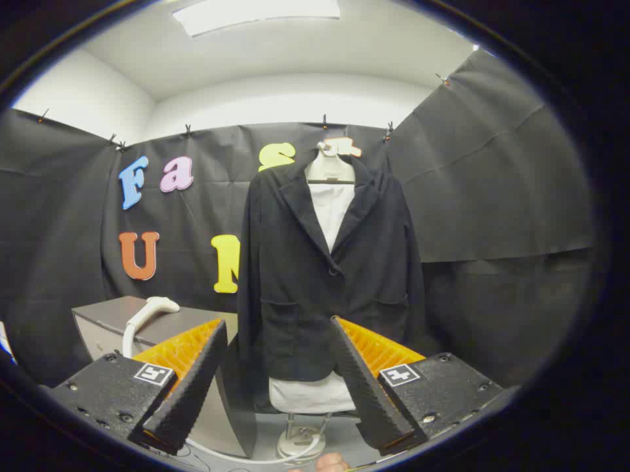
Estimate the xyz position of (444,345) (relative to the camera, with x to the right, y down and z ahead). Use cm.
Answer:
(51.9, 46.1, 57.6)

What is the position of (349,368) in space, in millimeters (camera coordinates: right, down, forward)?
(24, 87, 98)

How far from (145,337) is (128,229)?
0.913 metres

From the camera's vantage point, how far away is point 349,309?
1.452 feet

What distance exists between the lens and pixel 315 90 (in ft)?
3.740

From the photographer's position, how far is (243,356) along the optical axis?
17.35 inches

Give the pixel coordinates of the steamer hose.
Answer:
[251,459]

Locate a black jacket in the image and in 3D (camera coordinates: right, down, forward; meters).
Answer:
(327, 275), at (0.028, 0.099, 0.454)

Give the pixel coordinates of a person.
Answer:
(331, 463)

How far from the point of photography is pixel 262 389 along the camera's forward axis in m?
0.473

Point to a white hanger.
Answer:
(329, 169)

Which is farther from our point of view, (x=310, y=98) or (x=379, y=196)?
(x=310, y=98)

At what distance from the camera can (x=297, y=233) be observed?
47.2cm

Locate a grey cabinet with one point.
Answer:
[102, 322]

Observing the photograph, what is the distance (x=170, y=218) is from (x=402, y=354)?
1148 mm

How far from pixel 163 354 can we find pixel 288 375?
17.24 inches

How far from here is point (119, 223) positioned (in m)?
0.838

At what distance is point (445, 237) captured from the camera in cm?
64.7

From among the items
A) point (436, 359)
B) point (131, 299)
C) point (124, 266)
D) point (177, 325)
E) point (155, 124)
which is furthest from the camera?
point (155, 124)

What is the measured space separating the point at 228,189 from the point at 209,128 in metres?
0.494

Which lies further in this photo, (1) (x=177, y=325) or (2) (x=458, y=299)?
(2) (x=458, y=299)

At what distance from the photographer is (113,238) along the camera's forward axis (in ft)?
2.671
